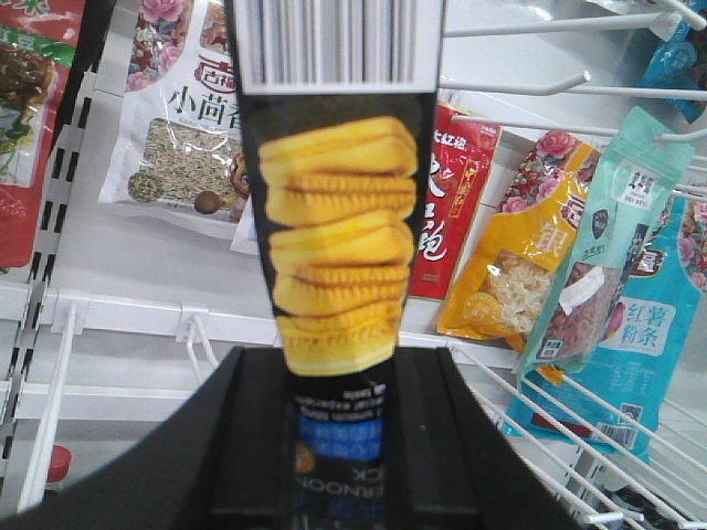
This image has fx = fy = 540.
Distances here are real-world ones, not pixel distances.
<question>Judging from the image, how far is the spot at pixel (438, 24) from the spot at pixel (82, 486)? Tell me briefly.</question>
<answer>The distance is about 7.6 cm.</answer>
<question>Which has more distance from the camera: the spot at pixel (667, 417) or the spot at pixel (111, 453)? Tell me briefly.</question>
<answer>Farther: the spot at pixel (667, 417)</answer>
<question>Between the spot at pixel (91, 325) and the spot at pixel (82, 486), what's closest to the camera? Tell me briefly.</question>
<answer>That's the spot at pixel (82, 486).</answer>
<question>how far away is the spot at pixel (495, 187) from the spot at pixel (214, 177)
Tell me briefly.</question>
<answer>Roughly 36.8 cm in a straight line.</answer>
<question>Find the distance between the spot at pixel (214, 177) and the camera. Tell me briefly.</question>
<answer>Roughly 46.1 cm.</answer>
